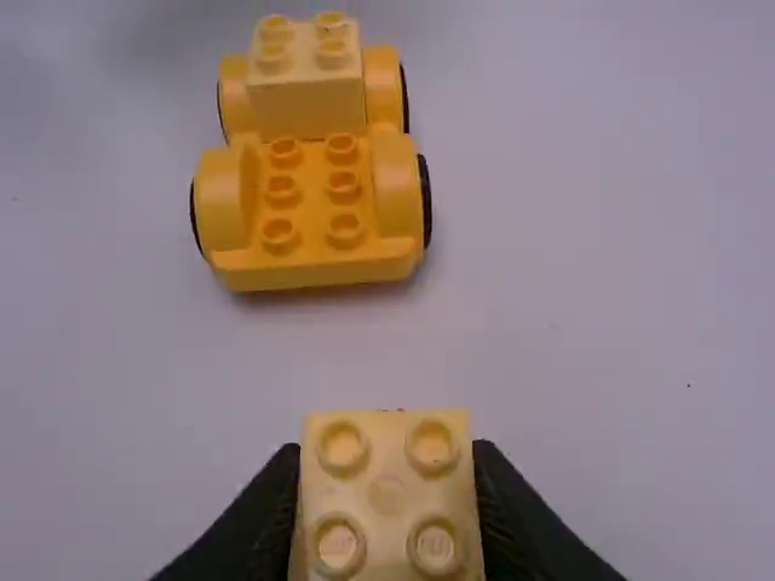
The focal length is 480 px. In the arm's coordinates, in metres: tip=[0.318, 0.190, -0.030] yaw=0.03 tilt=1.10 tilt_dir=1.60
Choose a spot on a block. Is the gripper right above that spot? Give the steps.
Block: at (385, 489)
Going straight down, the gripper lands at: (392, 470)
Gap right in the image ≈ -0.001 m
Gap up in the image ≈ -0.007 m
Image right, in the arm's axes = (cos(yaw), sin(yaw)) = (cos(0.03), sin(0.03)) = (1.000, 0.030)
Image up, in the arm's axes = (-sin(yaw), cos(yaw)) = (-0.030, 1.000)
Move = gap right × image right + gap up × image up = -0.001 × (1.000, 0.030) + (-0.007) × (-0.030, 1.000) = (-0.001, -0.007) m
New position = tip + move = (0.318, 0.190) + (-0.001, -0.007) = (0.317, 0.183) m
Length of the move = √((-0.001)² + (-0.007)²) = 0.007 m
Lined up (within 0.02 m)? 0.007 < 0.02, so yes
